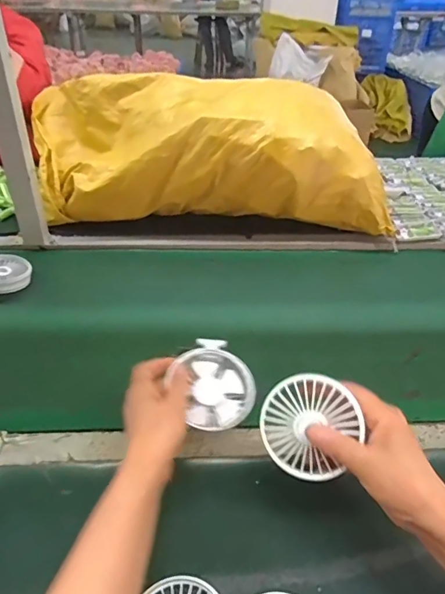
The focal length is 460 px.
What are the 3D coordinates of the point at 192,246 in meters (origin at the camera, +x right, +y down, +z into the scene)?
(-0.055, -0.091, 0.832)

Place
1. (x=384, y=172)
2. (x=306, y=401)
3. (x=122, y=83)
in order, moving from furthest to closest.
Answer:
(x=384, y=172)
(x=122, y=83)
(x=306, y=401)

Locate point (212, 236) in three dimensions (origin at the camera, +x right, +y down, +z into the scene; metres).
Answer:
(-0.019, -0.115, 0.866)

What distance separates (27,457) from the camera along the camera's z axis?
0.493 m

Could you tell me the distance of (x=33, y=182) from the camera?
76.0 cm

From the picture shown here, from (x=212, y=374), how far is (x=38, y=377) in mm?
242

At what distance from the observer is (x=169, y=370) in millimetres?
484

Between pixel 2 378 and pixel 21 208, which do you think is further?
pixel 21 208

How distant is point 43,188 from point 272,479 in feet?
2.100

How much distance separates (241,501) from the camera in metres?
0.442

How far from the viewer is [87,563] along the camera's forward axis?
32.9 centimetres

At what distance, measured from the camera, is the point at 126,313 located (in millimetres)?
700

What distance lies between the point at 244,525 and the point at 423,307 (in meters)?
0.452

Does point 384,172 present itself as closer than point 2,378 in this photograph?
No

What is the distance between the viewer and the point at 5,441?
0.503 m

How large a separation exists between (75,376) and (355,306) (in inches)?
16.78

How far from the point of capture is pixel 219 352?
1.648 feet

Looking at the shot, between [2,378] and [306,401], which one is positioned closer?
[306,401]

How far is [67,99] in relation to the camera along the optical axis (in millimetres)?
916

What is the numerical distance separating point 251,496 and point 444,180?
89.8 cm

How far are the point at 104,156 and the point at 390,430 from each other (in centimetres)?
73.0

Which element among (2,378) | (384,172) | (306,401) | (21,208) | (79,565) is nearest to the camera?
(79,565)

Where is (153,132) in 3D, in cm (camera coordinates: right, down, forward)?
(-12.3, -29.5, 81.8)
